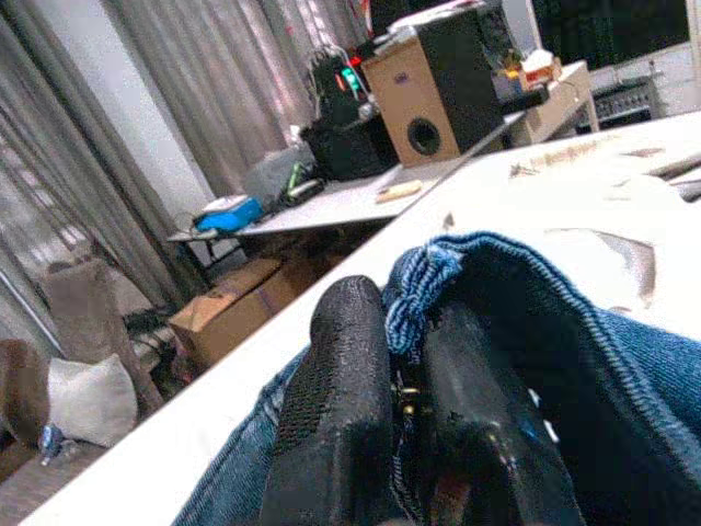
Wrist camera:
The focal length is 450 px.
the surface at (328, 308) depth value ... 0.079 m
denim in view ... true
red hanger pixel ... no red hanger visible
